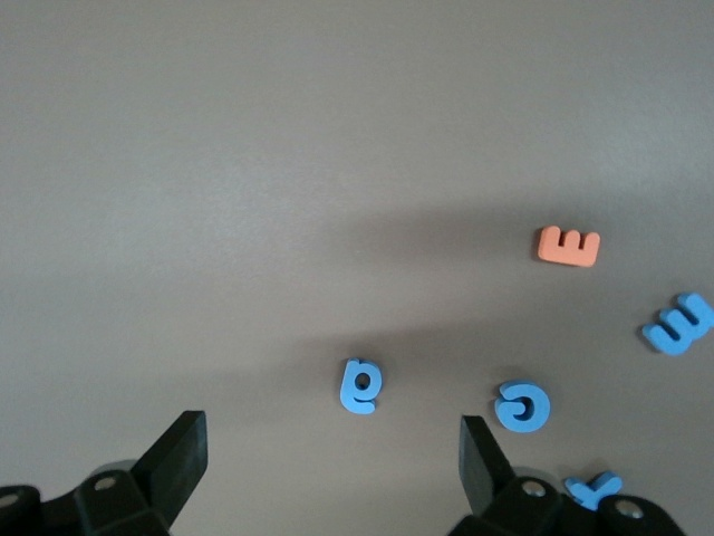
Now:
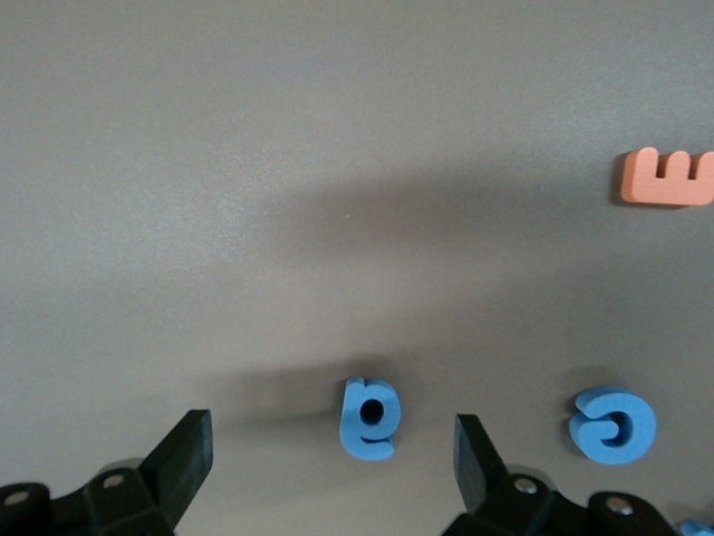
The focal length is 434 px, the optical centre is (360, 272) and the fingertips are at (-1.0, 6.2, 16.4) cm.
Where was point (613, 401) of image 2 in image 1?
[523, 389]
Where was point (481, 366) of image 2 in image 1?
[438, 358]
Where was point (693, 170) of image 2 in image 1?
[581, 243]
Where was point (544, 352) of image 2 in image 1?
[481, 352]
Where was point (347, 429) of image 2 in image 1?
[345, 391]
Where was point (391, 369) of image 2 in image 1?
[377, 354]
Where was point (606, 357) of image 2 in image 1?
[521, 360]
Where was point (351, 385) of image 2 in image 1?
[350, 362]
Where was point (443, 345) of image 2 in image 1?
[413, 342]
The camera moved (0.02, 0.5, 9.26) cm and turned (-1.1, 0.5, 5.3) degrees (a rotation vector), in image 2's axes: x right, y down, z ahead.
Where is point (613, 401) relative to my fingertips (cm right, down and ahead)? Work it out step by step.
Same point in image 1: (523, 389)
Lens distortion: small
Without the rotation = (523, 389) rotated by (1.1, -0.5, -5.3) degrees = (528, 365)
Shift in x = 528 - 613 = -85 px
Pixels from centre = 528 - 360 = 168 px
Depth = (focal length × move right - pixels from centre × move ahead) / shift = (434 × 0.02 - 168 × 9.26) / (-85) = (8.68 - 1555.68) / (-85) = -1547 / (-85) = 18.2 cm
Right of the camera = (x - centre x) × depth / focal length = (613 - 360) × 18.2 / 434 = 10.6 cm
Down from the camera = (y - centre y) × depth / focal length = (401 - 272) × 18.2 / 434 = 5.4 cm
From the fingertips = (right, down, depth) - fingertips = (10.6, 5.4, 18.2) - (-1.0, 6.2, 16.4) = (11.6, -0.8, 1.8) cm
Between the fingers? no
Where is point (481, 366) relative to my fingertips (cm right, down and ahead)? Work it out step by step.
Same point in image 1: (438, 358)
Lens distortion: small
Without the rotation = (438, 358) rotated by (1.1, -0.5, -5.3) degrees = (441, 342)
Shift in x = 441 - 481 = -40 px
Pixels from centre = 441 - 360 = 81 px
Depth = (focal length × move right - pixels from centre × move ahead) / shift = (434 × 0.02 - 81 × 9.26) / (-40) = (8.68 - 750.06) / (-40) = -741.38 / (-40) = 18.5 cm
Right of the camera = (x - centre x) × depth / focal length = (481 - 360) × 18.5 / 434 = 5.2 cm
Down from the camera = (y - centre y) × depth / focal length = (366 - 272) × 18.5 / 434 = 4.0 cm
From the fingertips = (right, down, depth) - fingertips = (5.2, 4.0, 18.5) - (-1.0, 6.2, 16.4) = (6.2, -2.2, 2.1) cm
Between the fingers? no
